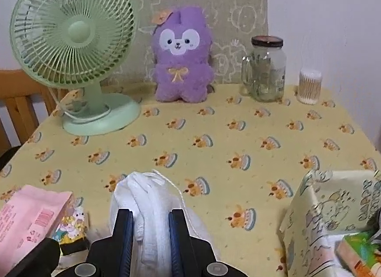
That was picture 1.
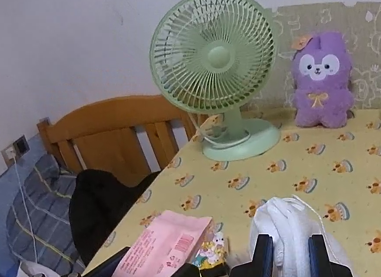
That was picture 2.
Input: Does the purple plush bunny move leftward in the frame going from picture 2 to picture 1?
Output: yes
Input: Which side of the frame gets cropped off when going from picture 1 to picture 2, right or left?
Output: right
